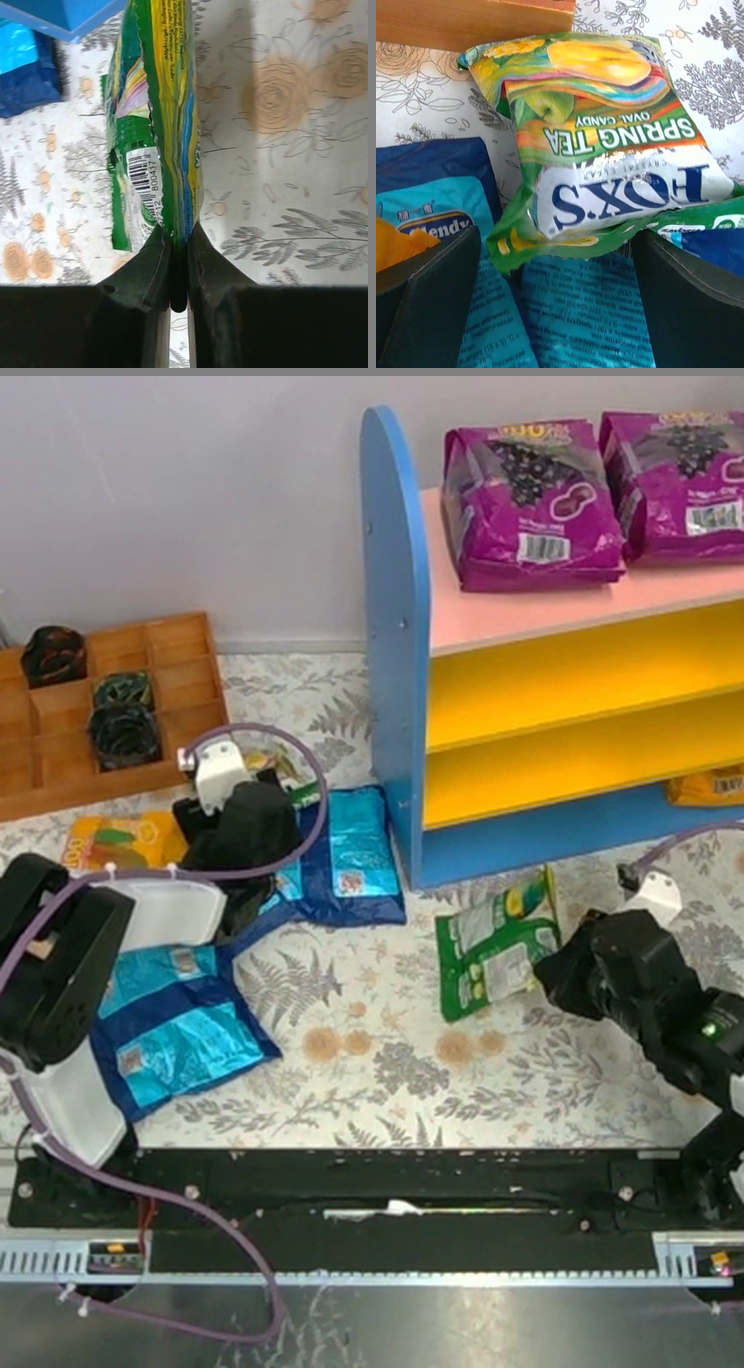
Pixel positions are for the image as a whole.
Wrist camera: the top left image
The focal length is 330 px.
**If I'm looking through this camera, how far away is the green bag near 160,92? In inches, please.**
approx. 4.5 inches

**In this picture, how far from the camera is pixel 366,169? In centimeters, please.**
approx. 17.7 centimeters

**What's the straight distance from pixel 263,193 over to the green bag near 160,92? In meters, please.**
approx. 0.114 meters

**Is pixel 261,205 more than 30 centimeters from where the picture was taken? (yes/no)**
no

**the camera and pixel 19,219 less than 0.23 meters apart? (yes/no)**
no

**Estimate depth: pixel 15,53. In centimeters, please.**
approx. 26.4 centimeters

